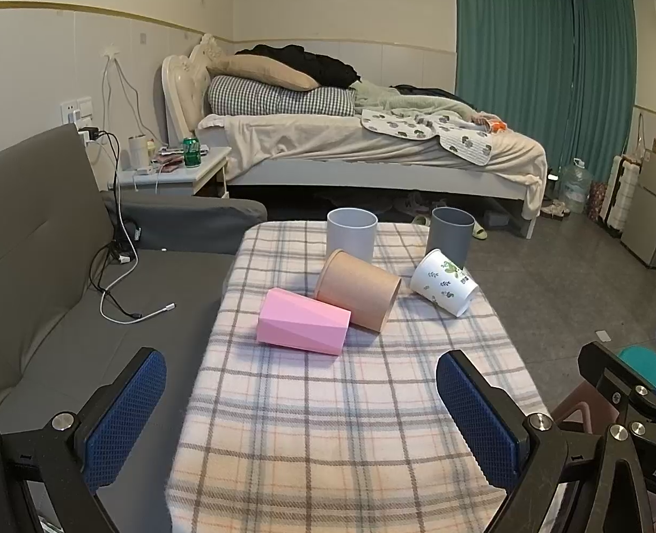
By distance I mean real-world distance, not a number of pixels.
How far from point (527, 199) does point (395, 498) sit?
188.4 cm

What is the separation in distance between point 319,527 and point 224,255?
2.689 feet

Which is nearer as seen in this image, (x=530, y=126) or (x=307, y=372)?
(x=307, y=372)

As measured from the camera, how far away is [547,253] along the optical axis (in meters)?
1.689

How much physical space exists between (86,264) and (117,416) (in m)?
0.918

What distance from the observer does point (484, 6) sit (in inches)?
86.88

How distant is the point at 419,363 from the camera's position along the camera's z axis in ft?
1.212

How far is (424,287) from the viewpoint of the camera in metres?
0.445

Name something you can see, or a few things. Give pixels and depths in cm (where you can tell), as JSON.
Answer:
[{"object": "plaid cloth", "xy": [339, 427], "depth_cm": 29.4}, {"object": "white leaf-print cup", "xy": [444, 283], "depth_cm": 42.5}, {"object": "charging cable", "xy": [134, 313]}, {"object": "dark grey cup", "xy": [452, 229], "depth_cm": 46.6}, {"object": "tan cup", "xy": [358, 289], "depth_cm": 38.1}, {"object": "light grey cup", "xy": [351, 234], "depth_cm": 43.9}]

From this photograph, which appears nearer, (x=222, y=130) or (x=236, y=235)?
(x=236, y=235)

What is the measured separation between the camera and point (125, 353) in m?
0.582

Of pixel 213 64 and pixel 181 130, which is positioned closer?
pixel 181 130

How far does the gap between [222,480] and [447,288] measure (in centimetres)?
34.9

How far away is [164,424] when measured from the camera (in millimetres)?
466

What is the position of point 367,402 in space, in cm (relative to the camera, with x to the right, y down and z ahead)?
(4.2, 14.1, 32.1)

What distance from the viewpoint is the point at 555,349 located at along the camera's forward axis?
3.409 feet

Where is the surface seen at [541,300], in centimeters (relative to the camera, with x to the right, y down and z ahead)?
(99.6, 16.0, 129.9)

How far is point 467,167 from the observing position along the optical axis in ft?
5.191
